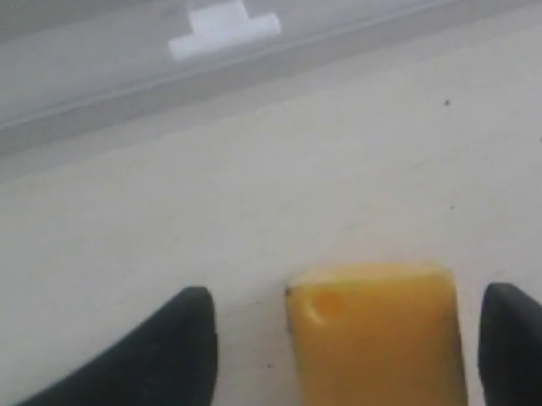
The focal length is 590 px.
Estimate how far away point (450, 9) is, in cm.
20.5
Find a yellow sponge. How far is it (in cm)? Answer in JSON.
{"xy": [385, 395], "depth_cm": 11.2}
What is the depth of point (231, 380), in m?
0.15
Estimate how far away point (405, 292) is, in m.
0.11
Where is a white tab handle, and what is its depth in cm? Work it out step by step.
Position in the image: (224, 31)
Edge pixels: (170, 41), (273, 12)
Size in the image = √((273 - 170)² + (41 - 12)²) = 107 px
Actual size ≈ 2.9 cm
Depth = focal length · actual size / size in the image = 590 · 2.9 / 107 = 16.0 cm
